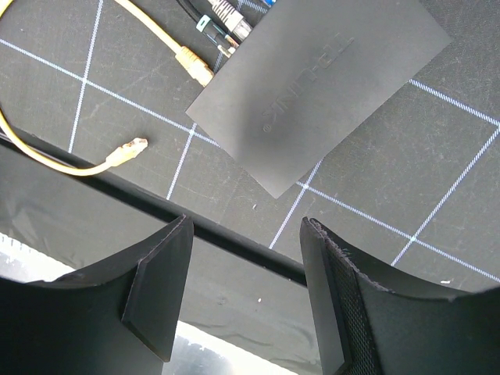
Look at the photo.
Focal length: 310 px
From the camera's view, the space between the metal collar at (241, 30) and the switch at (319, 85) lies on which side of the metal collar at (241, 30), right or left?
Right

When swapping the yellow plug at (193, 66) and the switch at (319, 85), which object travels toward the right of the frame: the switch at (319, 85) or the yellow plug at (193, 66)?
The yellow plug

